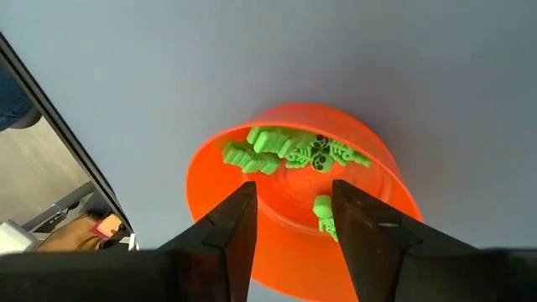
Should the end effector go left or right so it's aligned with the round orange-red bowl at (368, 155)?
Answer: right
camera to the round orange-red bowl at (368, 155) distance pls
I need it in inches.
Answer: 3.9 in
